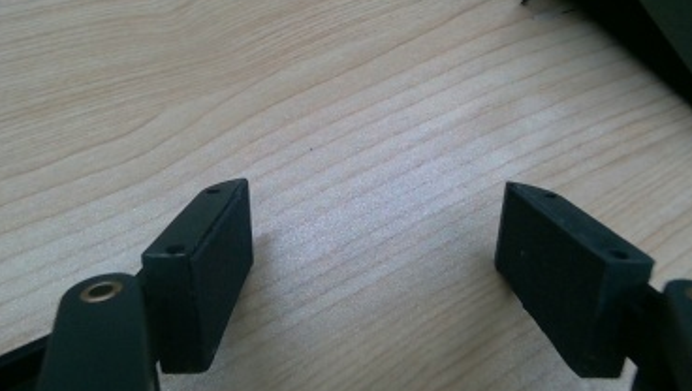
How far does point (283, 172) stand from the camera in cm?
12.2

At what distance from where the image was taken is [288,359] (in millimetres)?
98

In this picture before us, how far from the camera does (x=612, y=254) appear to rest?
6.5cm

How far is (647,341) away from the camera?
6.2 cm

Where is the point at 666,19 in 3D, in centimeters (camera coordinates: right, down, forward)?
(9.9, -5.4, 12.6)

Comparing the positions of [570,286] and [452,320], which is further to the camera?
[452,320]

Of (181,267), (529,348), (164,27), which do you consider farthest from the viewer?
(164,27)

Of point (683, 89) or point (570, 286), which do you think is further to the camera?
point (683, 89)

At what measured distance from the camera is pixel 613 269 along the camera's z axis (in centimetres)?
6.3

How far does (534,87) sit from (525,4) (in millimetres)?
44

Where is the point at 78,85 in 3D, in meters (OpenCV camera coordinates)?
(-0.091, -0.037, 0.135)

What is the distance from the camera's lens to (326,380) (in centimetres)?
9.6

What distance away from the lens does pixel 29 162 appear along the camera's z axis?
0.120 meters

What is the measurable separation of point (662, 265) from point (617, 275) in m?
0.065

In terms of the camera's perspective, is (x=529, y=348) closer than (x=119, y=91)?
Yes

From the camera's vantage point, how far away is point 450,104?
0.444 ft

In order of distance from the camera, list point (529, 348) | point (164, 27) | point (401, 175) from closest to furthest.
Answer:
point (529, 348), point (401, 175), point (164, 27)

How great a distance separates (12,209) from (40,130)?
2.8 cm

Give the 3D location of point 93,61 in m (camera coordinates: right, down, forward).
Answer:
(-0.089, -0.047, 0.140)

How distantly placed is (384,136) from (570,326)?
0.075 metres

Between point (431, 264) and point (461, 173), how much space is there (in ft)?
0.100

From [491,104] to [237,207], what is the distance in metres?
0.094

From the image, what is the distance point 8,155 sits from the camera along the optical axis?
0.121 meters
